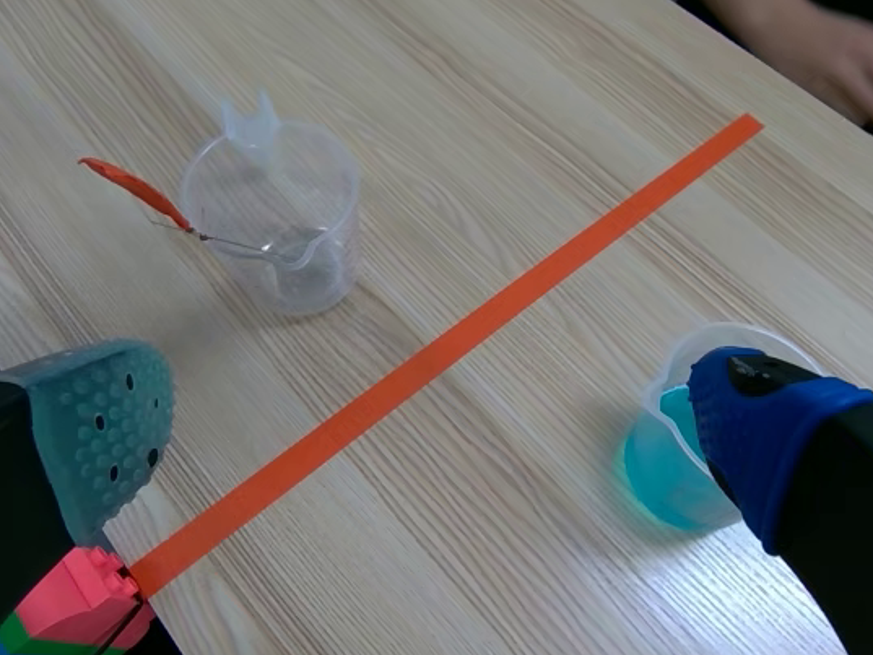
Operator: Excluding the object nearer the right edge of the view, which one remains, the cup or the blue liquid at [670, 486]?
1) the cup 2) the blue liquid
Robot: 1)
Operator: If this photo were rotated a quarter turn counterclockwise, would the blue liquid end up below or above the cup?
1) above 2) below
Robot: 1)
Operator: Were the photo reflected across its vertical midline, where would the strip end up, left or right?
1) right 2) left
Robot: 1)
